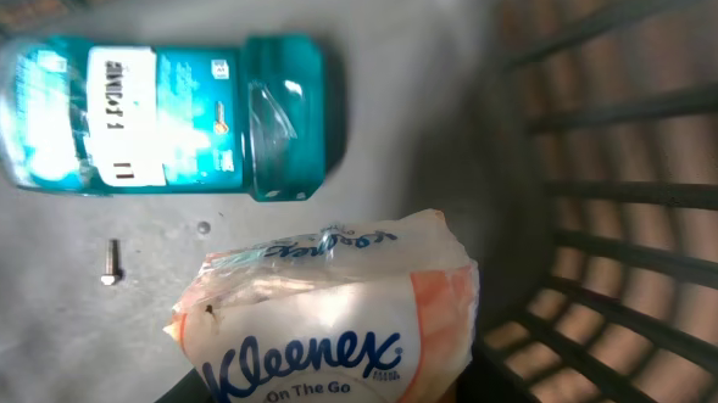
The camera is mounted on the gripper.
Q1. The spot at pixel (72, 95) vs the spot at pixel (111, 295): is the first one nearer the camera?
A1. yes

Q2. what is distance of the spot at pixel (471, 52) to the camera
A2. 209 mm

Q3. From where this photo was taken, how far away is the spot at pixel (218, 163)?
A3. 169 mm

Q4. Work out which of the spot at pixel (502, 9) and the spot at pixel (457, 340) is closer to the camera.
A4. the spot at pixel (457, 340)

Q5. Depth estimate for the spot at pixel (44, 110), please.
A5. 154 mm

